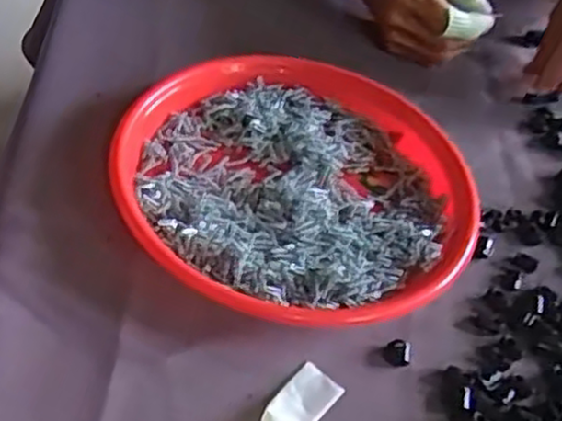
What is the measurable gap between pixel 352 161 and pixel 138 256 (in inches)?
6.98

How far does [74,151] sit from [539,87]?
0.372m

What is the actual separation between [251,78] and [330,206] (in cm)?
13.0

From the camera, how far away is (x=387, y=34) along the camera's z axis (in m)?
0.627

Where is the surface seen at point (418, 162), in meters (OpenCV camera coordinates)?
(0.092, -0.033, 0.561)

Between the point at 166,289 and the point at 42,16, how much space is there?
0.501 m

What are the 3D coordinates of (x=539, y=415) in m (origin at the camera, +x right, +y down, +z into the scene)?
(0.137, 0.116, 0.437)

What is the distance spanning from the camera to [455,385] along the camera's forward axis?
44.5 cm

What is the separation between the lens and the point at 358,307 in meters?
0.445

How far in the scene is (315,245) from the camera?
1.559 feet

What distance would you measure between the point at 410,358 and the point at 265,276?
0.319ft

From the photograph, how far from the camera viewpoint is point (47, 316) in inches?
16.29

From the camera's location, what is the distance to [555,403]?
44.7 cm

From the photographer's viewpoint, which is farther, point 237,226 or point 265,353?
point 237,226

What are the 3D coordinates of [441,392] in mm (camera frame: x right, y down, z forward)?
(87, 106, 441)

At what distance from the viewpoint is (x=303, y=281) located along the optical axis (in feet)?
1.489

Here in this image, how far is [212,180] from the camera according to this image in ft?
1.661

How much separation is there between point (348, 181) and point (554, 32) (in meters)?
0.217

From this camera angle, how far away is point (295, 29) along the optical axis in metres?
0.706
